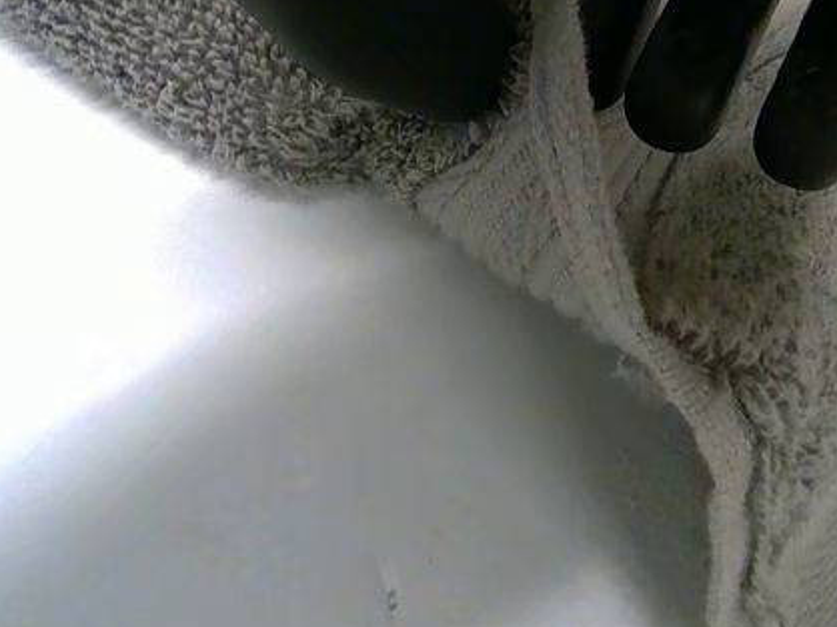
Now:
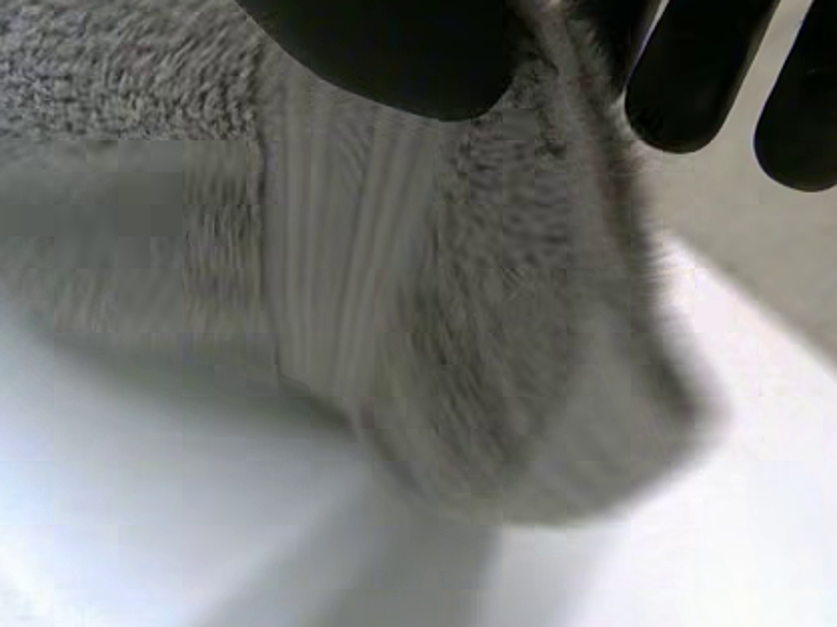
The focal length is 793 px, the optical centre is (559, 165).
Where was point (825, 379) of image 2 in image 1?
out of view
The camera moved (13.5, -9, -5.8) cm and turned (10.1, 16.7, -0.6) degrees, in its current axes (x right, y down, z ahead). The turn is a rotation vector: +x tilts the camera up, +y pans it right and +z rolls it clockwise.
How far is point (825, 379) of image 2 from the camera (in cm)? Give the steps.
Same point in image 1: out of view, so can't triangulate
Estimated depth ≈ 62.5 cm
